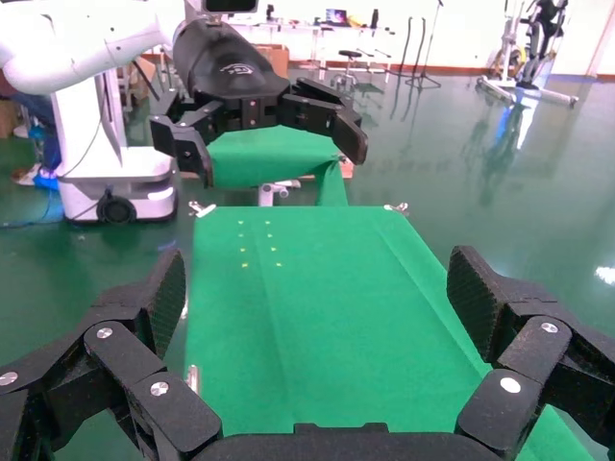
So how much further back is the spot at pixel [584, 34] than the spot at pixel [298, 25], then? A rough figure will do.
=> The depth of the spot at pixel [584, 34] minus the depth of the spot at pixel [298, 25] comes out to 0.9 metres.
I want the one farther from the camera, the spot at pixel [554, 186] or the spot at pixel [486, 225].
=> Between the spot at pixel [554, 186] and the spot at pixel [486, 225], the one lying at greater depth is the spot at pixel [554, 186].
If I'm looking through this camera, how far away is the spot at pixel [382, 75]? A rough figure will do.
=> The spot at pixel [382, 75] sits 5.0 metres from the camera.
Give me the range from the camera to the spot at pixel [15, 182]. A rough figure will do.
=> Along the camera's viewing axis, the spot at pixel [15, 182] is 2.3 metres out.
